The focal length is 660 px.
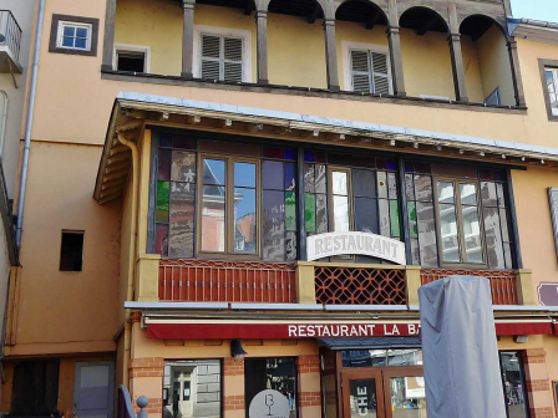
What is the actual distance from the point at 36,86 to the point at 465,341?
1116cm

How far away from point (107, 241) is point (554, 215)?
28.8 ft

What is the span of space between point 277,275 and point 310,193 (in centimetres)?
152

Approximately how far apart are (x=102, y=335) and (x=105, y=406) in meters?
1.41

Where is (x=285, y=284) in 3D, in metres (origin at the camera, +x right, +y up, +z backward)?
(0.11, -1.15, -10.21)

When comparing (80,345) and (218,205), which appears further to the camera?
(80,345)

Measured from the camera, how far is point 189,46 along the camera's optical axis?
14.7 metres

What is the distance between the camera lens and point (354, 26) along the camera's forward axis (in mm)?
17305

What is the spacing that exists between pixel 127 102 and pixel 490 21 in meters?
11.6

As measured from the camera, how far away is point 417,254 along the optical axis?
1126 cm

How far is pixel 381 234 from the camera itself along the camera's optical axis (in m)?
11.1

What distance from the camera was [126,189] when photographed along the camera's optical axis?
12.5 metres

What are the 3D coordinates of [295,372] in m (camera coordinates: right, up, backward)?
(0.26, -2.48, -10.11)

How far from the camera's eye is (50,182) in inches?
528

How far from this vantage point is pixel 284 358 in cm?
1014

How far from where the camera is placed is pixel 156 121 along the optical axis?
994cm

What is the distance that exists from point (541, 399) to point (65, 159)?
10.0 m

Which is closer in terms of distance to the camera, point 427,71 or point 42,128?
point 42,128

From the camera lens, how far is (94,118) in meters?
13.8

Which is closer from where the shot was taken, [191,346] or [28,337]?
[191,346]

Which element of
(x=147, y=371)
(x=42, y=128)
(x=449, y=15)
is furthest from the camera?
(x=449, y=15)

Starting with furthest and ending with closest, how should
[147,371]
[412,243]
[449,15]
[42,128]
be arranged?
[449,15] > [42,128] > [412,243] > [147,371]

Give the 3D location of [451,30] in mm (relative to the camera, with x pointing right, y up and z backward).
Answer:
(4378, 4539, -16525)
